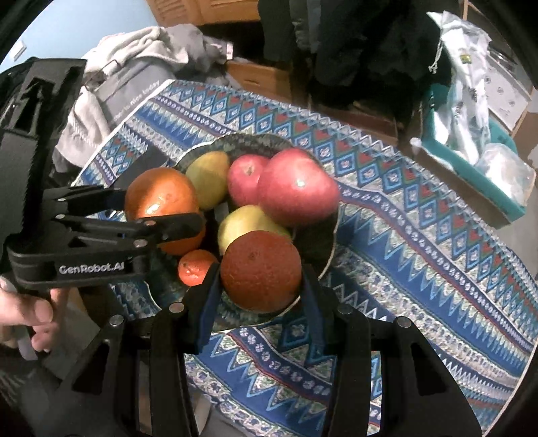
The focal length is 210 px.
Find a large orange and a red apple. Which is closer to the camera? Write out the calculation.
Large orange: at (260, 266), depth ≈ 9.6 cm
Red apple: at (298, 193), depth ≈ 16.3 cm
Comparison: 9.6 < 16.3
Closer to the camera: large orange
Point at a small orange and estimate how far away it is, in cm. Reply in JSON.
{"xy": [193, 267], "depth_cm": 20.7}
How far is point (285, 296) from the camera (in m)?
0.10
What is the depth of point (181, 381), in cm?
4.4
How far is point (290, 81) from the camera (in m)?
0.63
